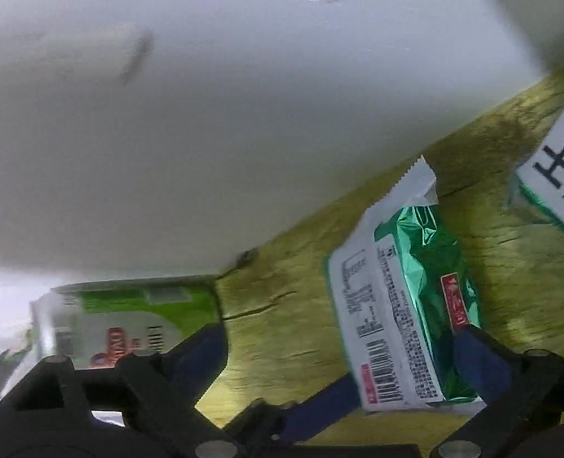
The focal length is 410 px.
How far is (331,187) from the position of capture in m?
0.20

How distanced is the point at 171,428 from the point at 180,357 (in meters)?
0.04

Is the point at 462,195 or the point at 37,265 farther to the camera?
the point at 37,265

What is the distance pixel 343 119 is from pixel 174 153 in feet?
0.21

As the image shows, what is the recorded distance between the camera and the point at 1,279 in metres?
0.24

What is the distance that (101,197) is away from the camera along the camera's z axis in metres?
0.17

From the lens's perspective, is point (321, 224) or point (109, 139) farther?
point (321, 224)

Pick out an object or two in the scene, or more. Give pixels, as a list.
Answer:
- packet (405, 314)

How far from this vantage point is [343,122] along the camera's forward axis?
150 mm

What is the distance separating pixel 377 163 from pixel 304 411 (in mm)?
110

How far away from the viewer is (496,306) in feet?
0.47

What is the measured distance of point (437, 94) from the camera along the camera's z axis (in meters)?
0.14

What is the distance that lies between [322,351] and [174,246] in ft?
0.34

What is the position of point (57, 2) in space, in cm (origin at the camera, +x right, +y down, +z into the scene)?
(-5.5, -5.3, 7.8)

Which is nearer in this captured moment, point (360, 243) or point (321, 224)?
point (360, 243)

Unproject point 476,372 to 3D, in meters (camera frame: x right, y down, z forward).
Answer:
(0.050, 0.038, 0.096)

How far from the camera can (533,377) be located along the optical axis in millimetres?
71

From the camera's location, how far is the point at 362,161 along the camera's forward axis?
0.590ft
